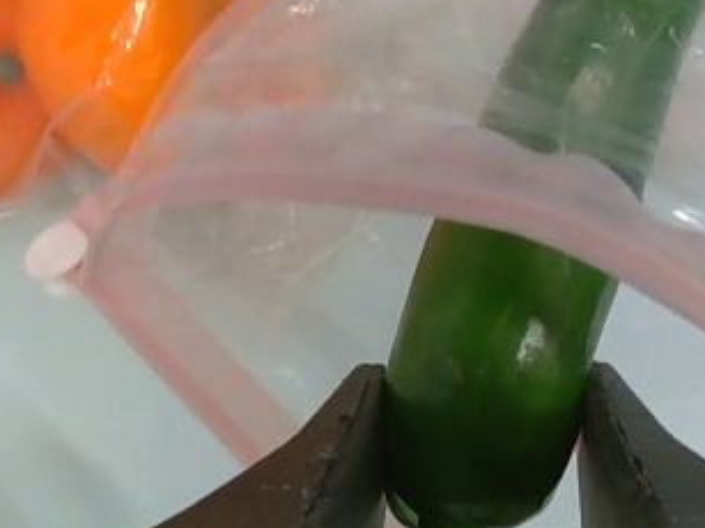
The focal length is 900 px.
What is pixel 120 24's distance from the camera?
0.219 m

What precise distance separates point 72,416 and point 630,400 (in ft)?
0.761

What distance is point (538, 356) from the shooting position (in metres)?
0.121

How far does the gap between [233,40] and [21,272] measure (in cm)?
12.6

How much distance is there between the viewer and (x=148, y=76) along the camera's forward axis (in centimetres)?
22.2

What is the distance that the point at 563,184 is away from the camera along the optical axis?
124 mm

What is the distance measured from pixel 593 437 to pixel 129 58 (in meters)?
0.152

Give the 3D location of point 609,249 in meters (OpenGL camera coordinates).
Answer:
(0.037, 0.002, -0.125)

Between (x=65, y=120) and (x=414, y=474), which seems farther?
(x=65, y=120)

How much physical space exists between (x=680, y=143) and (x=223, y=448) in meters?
0.170

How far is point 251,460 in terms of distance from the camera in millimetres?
288

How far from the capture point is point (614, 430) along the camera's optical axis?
10.5 centimetres

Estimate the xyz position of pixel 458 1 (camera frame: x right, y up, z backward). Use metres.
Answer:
(0.029, 0.073, -0.244)

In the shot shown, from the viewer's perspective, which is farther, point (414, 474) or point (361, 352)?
point (361, 352)

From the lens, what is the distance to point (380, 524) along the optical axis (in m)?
0.126

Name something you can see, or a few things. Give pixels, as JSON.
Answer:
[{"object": "pink zip strip", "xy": [308, 184]}]

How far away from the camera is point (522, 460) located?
0.400 ft

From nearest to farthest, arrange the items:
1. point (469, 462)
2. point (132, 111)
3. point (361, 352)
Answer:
point (469, 462) → point (132, 111) → point (361, 352)
